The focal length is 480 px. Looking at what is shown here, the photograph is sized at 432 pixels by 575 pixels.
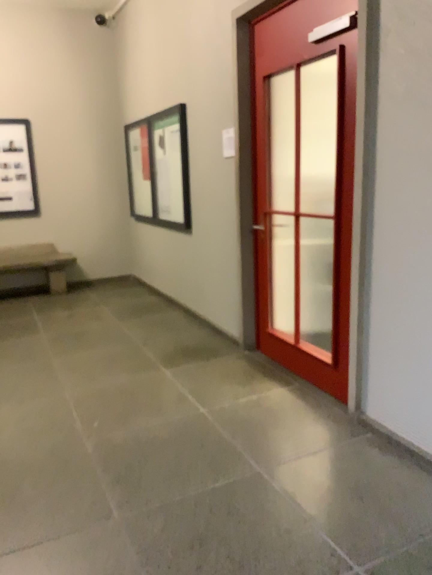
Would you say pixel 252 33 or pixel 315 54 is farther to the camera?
pixel 252 33

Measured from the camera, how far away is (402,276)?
2.26 m

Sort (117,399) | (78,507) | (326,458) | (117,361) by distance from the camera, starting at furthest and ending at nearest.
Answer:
1. (117,361)
2. (117,399)
3. (326,458)
4. (78,507)

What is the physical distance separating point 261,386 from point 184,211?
215 centimetres

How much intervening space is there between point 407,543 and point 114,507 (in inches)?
46.6

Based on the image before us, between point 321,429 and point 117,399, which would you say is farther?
point 117,399

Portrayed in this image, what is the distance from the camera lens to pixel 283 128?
122 inches

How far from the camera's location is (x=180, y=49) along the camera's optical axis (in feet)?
14.5

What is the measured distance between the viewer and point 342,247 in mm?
2529

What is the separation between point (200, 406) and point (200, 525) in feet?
3.37

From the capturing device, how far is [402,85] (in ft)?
6.95

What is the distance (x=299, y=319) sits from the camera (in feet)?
13.3

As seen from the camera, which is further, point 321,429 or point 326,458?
point 321,429

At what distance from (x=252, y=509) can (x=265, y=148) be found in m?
2.34

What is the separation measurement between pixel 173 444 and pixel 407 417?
119 cm

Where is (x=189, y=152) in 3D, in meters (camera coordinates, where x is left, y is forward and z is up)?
(0.24, 4.52, 1.21)

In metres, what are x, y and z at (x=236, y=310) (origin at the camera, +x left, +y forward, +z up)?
(-0.17, 3.92, -0.23)

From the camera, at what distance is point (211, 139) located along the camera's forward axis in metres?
3.98

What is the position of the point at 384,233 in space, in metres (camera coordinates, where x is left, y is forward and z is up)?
(-0.82, 2.34, 0.23)

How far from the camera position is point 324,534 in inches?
73.8

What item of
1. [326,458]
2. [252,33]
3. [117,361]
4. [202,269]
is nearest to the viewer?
[326,458]

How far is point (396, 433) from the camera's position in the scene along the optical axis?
7.87 feet

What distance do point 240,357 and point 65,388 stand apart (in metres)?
1.31
